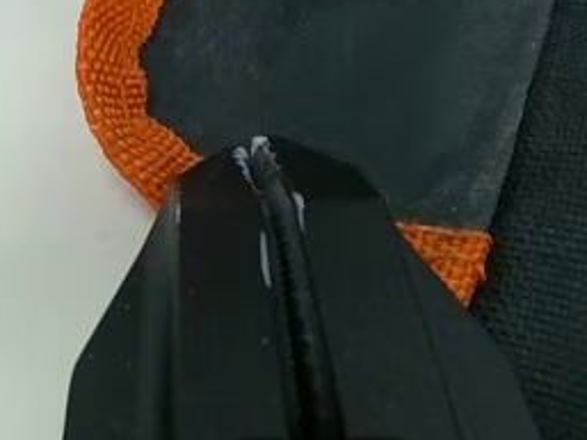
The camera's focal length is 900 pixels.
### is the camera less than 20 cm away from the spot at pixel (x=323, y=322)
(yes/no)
yes

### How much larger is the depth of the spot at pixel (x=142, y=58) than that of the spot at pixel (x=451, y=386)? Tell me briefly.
That's about 4.6 cm.

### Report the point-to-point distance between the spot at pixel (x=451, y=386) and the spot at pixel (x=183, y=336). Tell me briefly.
I'd say 1.9 cm.

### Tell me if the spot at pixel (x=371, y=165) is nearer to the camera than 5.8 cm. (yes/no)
no

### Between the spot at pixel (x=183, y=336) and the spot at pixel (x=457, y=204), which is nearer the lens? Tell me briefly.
The spot at pixel (x=183, y=336), by the look of it.

